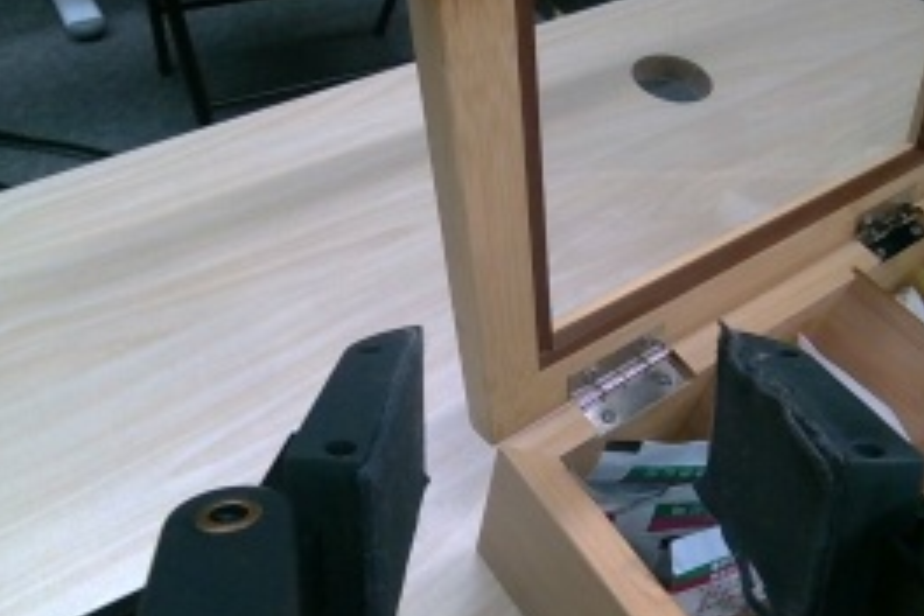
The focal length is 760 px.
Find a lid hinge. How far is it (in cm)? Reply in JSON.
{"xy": [638, 376], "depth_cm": 23.0}
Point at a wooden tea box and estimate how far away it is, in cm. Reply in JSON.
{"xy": [673, 166], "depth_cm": 21.8}
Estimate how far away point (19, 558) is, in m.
0.250
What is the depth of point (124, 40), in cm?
143.9
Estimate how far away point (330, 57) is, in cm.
145.8
